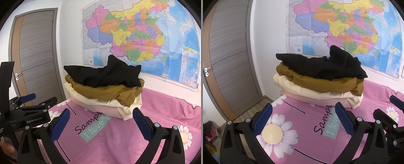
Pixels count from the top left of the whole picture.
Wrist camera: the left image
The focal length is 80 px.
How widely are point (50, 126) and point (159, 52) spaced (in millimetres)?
464

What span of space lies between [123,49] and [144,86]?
25.9cm

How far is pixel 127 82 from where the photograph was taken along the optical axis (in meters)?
0.264

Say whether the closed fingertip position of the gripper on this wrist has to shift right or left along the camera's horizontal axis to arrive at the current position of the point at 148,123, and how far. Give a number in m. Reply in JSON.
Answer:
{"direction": "right", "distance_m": 0.052}

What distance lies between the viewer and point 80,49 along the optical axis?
68.7 cm

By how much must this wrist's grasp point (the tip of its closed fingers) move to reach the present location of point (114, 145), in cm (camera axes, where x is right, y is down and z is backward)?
(4.7, 16.3, -8.0)

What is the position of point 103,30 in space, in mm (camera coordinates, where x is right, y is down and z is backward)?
(17, -402, -454)

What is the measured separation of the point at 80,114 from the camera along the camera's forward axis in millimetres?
354

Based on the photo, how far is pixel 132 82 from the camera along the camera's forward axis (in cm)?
26.6

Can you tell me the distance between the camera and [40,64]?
34.71 inches

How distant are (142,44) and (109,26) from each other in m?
0.261

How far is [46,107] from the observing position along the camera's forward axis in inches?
4.74

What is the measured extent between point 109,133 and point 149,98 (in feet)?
1.000

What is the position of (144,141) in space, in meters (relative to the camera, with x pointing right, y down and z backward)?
(0.159, 0.195, -0.200)

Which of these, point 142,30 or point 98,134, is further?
point 142,30

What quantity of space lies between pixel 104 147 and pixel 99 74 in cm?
26.7

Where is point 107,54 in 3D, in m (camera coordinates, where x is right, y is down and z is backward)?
(0.046, -0.226, -0.517)

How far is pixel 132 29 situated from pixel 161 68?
26.3 cm

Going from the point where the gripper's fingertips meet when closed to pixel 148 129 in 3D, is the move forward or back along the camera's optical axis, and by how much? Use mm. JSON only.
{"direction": "back", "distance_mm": 67}

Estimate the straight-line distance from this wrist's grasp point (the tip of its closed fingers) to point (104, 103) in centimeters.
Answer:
19.8

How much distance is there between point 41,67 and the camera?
900 mm

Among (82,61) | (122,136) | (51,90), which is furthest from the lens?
(51,90)

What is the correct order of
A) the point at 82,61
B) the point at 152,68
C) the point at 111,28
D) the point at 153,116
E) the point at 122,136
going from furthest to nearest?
the point at 82,61, the point at 111,28, the point at 152,68, the point at 153,116, the point at 122,136

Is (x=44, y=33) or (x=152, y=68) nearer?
(x=152, y=68)

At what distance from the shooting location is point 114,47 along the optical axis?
0.457m

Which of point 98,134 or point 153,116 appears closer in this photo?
point 98,134

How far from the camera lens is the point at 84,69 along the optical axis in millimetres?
362
